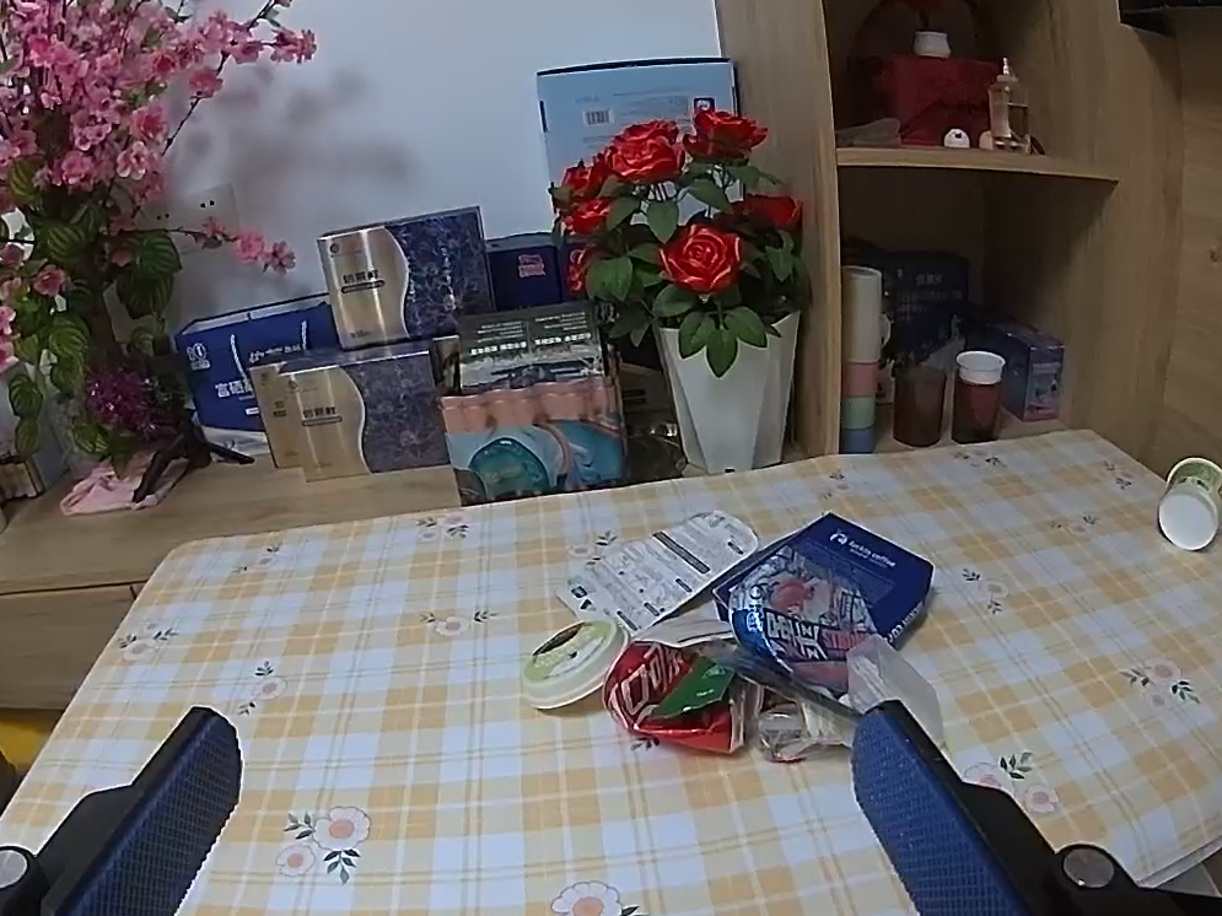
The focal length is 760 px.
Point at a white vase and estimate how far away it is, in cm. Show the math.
Location: (731, 421)
Opposite edges: (674, 402), (790, 390)
Apparent span = √((790 - 674)² + (402 - 390)²) = 117 px
Actual span ≈ 13.8 cm
Distance = focal length · actual span / apparent span = 760 · 13.8 / 117 = 89.6 cm
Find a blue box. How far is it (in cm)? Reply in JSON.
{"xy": [588, 104], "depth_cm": 92.3}
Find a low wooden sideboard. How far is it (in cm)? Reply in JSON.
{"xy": [7, 620], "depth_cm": 91.7}
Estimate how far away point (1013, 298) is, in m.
0.976
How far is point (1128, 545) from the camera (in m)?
0.590
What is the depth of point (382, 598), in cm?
70.0
